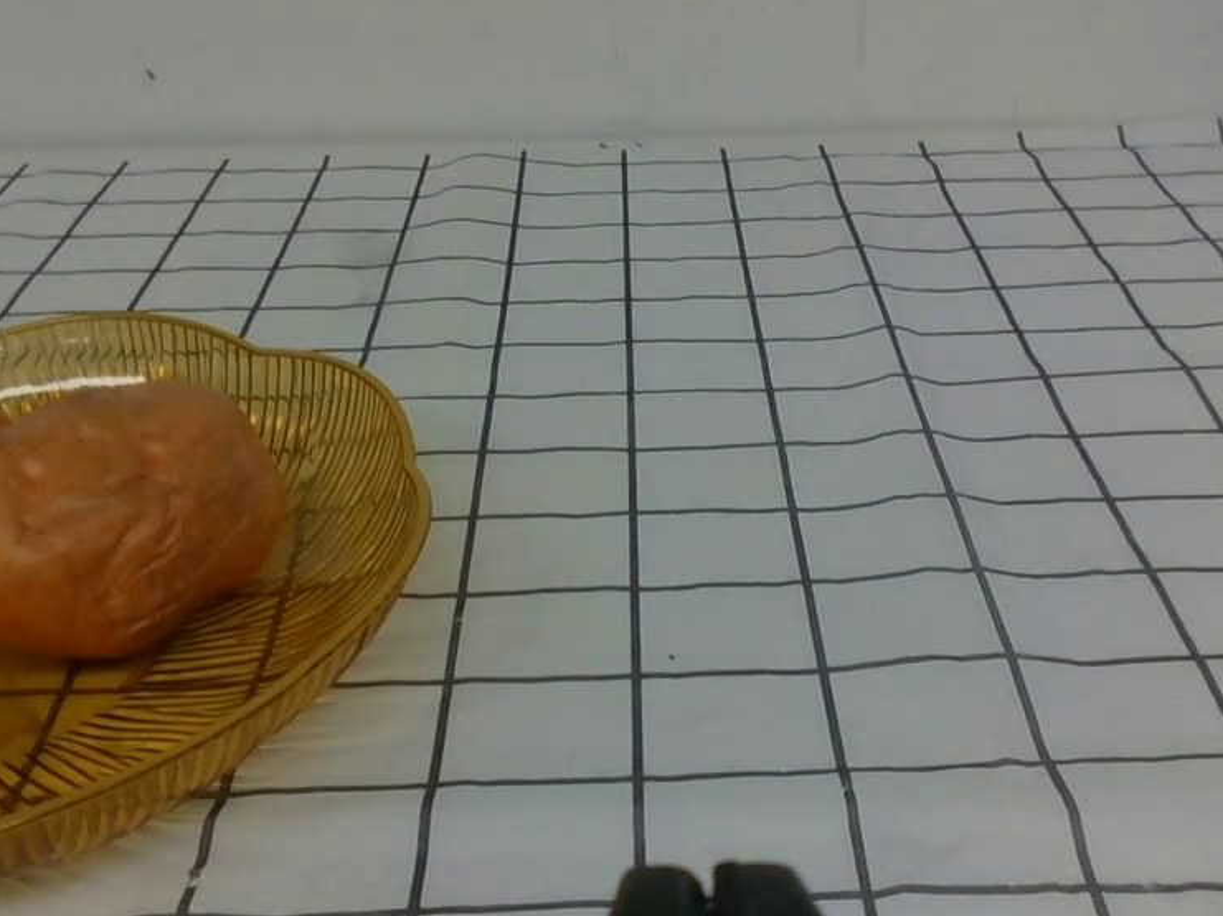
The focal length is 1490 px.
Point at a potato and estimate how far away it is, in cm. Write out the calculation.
Location: (96, 514)
Endpoints: (46, 406), (146, 648)
Span in the image = sqrt((146 - 46)^2 + (648 - 406)^2) = 262 px
Real span ≈ 6.4 cm
Depth = focal length * real span / span in the image = 1490 * 6.4 / 262 = 36.4 cm
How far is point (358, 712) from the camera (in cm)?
37.2
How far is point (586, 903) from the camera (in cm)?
31.6
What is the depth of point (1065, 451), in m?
0.474
